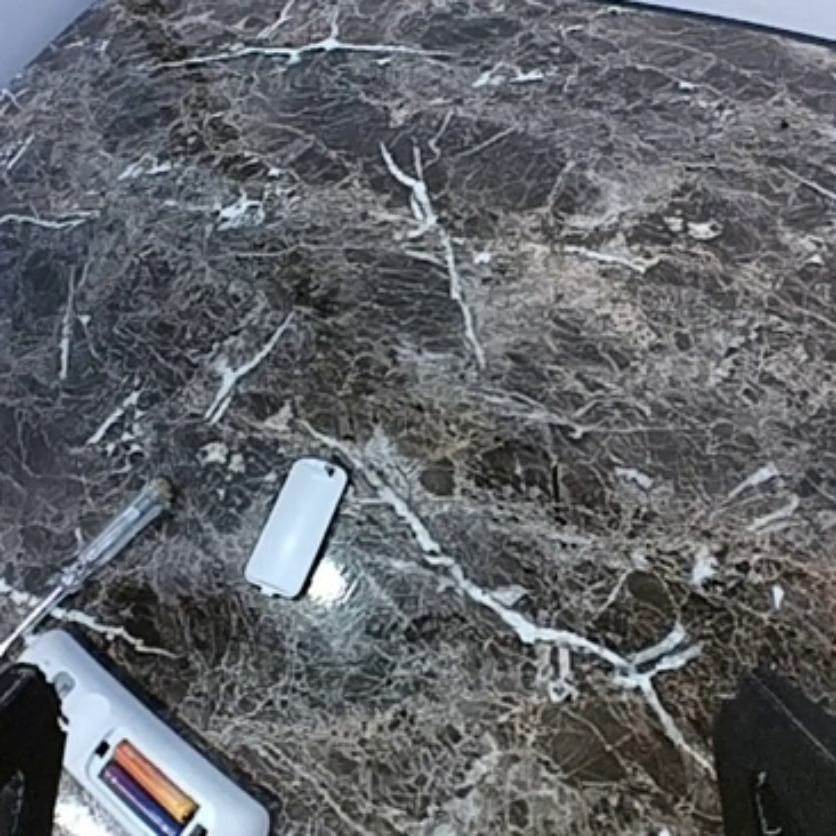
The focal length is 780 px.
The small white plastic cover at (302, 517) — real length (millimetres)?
62 mm
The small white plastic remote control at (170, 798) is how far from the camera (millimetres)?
253 mm
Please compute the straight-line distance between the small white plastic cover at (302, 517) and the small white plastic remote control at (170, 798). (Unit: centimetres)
13.1 cm
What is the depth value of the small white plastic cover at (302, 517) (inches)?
12.8 in
